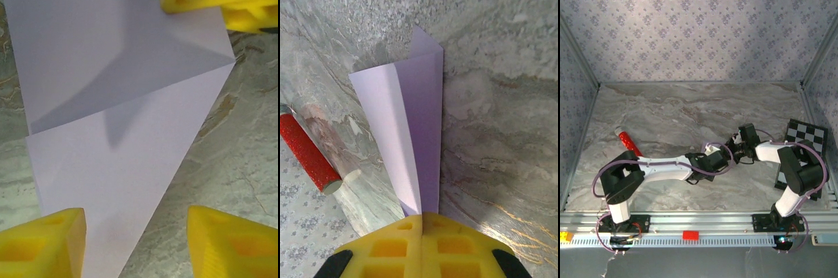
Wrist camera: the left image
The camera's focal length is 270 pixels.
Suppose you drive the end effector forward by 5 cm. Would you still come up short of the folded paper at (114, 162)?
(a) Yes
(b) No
(b) No
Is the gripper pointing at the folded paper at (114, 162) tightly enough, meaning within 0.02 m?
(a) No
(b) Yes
(b) Yes
